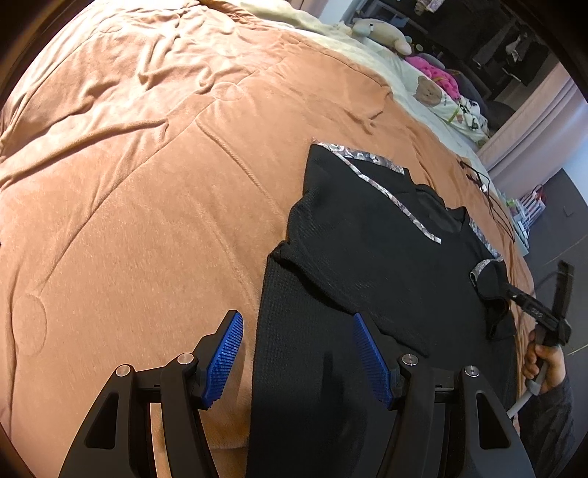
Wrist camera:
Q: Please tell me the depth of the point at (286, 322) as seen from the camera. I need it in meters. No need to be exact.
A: 0.15 m
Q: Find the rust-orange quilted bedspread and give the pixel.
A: (128, 183)
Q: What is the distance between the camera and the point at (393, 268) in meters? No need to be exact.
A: 0.22 m
